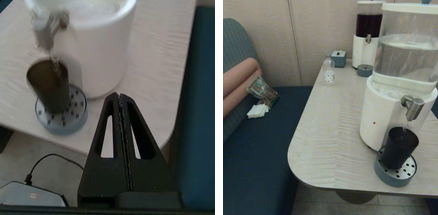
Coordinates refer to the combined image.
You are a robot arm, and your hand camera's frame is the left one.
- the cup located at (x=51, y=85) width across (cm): 7
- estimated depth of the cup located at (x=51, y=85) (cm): 38
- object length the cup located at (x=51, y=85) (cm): 11
